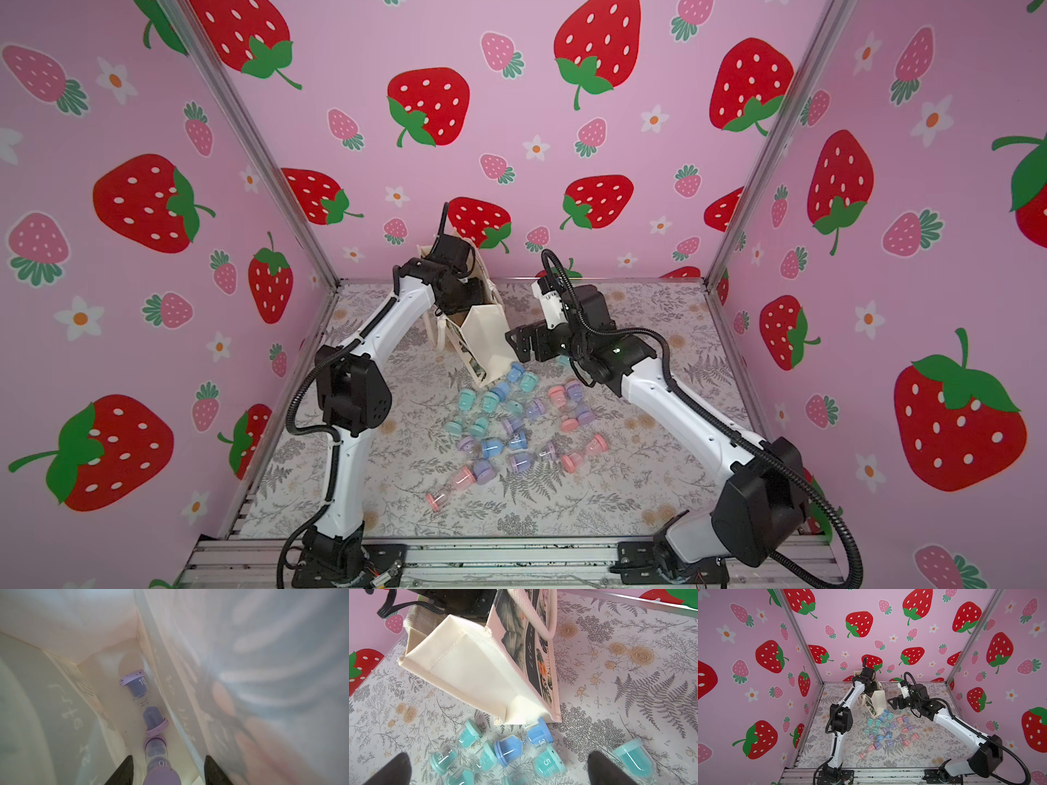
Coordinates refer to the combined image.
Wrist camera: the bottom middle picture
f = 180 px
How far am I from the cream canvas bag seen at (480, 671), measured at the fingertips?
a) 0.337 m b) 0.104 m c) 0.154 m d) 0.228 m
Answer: c)
